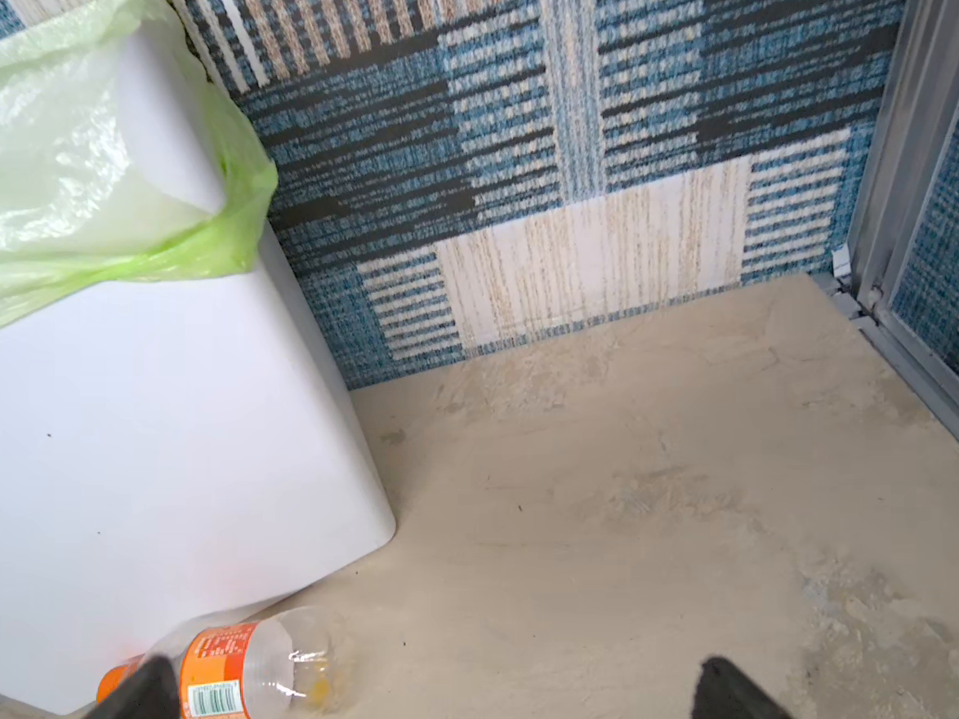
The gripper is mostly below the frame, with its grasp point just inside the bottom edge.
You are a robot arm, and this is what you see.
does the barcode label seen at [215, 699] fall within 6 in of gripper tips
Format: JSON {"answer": false}
